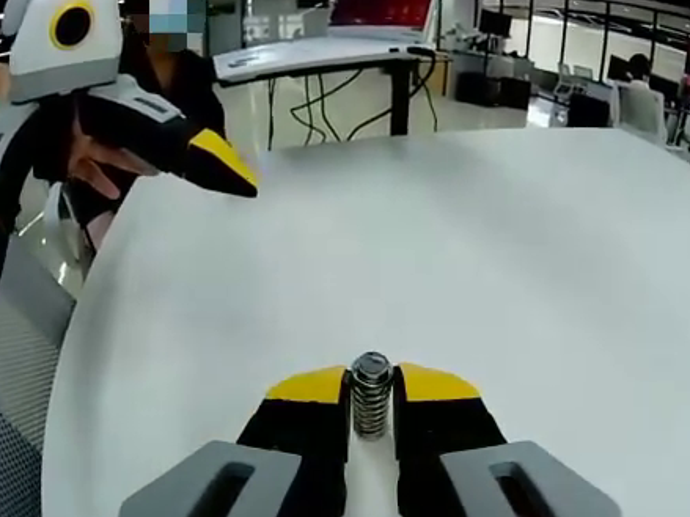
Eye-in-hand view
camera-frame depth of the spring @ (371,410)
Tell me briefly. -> Looks like 12.4 cm.
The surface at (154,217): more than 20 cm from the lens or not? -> yes
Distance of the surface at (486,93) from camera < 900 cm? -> yes
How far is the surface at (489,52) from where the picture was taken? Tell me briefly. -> Somewhere near 396.4 cm.
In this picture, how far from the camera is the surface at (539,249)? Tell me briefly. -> Depth: 25.7 cm.
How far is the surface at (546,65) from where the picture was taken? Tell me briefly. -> Roughly 428.8 cm.
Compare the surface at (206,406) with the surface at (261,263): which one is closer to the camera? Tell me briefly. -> Looks like the surface at (206,406).
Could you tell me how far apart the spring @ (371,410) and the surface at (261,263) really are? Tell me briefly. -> About 16.3 cm apart.
